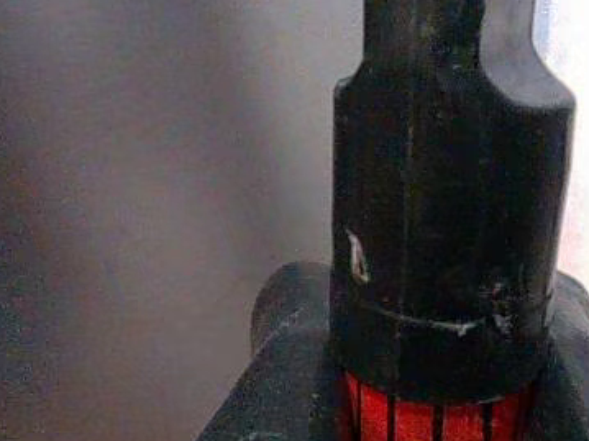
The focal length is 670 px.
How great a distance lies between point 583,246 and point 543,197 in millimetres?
399

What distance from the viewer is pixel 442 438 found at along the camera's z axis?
0.221 feet

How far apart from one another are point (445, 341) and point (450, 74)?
0.025 m

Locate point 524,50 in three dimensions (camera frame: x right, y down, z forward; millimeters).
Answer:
(22, -16, 62)

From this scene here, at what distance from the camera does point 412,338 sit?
0.210 feet

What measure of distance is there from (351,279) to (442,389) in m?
0.014

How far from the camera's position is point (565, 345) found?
0.072 m

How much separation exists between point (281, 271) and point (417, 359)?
4.1 centimetres

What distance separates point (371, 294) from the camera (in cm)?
6.5

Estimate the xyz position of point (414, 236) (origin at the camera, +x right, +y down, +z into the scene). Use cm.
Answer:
(1.1, 0.2, 6.1)

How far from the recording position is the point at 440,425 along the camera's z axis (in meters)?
0.067

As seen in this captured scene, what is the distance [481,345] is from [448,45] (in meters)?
0.029

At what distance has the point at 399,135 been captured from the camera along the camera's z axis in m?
0.060

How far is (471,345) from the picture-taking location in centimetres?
6.3

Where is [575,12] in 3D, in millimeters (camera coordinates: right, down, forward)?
(158, -118, 366)

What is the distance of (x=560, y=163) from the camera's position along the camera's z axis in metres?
0.060

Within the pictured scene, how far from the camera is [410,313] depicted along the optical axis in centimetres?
6.3
